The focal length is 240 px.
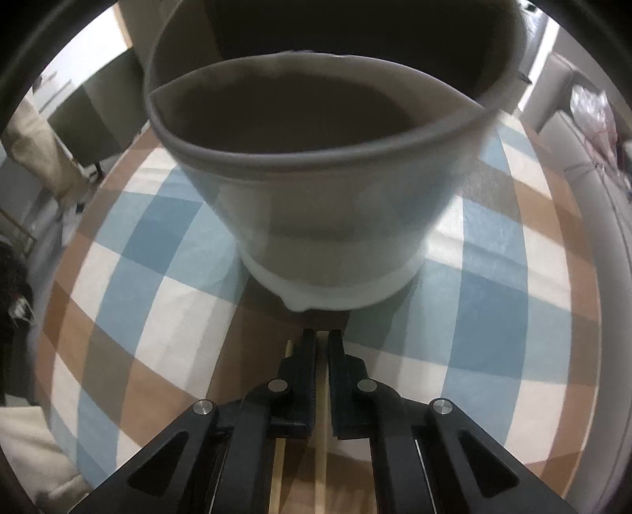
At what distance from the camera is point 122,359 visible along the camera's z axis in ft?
0.495

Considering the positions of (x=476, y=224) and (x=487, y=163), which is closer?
(x=476, y=224)

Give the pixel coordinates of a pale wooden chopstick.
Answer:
(321, 426)

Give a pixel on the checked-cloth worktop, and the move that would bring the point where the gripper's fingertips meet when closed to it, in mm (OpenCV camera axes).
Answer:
(493, 301), offset (136, -15, 30)

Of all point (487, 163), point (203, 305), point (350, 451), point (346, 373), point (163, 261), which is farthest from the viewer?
point (487, 163)

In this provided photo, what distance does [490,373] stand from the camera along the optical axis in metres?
0.134

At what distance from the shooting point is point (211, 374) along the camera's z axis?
13.6cm

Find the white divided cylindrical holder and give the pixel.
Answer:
(327, 221)

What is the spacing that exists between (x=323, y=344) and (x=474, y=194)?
0.204 meters

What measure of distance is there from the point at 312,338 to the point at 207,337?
82 mm

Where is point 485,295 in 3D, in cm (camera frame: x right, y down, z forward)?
(12.8, 1.6, 16.0)

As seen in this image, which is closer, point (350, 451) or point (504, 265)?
point (350, 451)

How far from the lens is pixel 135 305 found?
167mm

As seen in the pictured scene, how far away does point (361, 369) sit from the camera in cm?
8.9

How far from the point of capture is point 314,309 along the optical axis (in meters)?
0.144

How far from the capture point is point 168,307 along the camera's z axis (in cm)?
16.2

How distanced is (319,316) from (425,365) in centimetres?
7.2

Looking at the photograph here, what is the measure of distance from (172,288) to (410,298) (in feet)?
0.575

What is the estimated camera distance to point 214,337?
5.71 inches

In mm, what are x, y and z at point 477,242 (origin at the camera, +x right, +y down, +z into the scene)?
(134, -27, 180)
